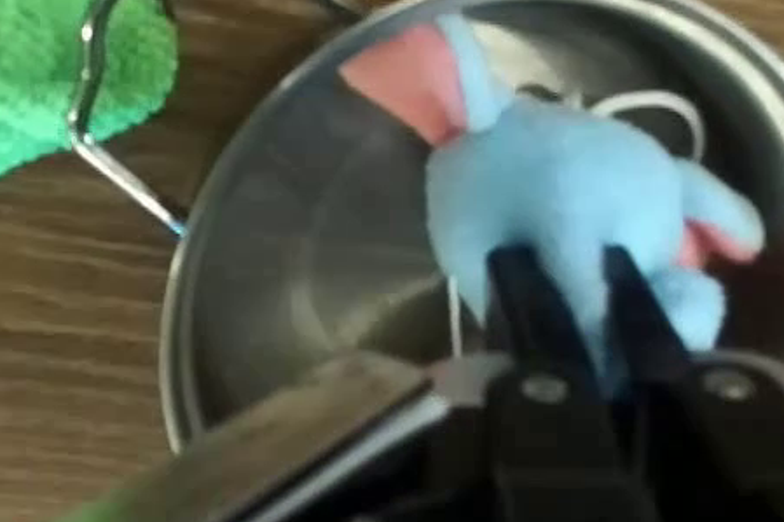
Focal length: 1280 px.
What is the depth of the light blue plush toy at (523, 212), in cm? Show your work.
True size: about 3.2 cm
Edge pixels: (466, 305), (587, 111)
Size in pixels = sqrt((587 - 466)^2 + (305 - 111)^2) = 229 px
Depth = focal length * true size / size in pixels = 1280 * 3.2 / 229 = 17.9 cm
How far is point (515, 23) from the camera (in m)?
0.196
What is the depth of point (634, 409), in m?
0.131
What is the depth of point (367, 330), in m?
0.209
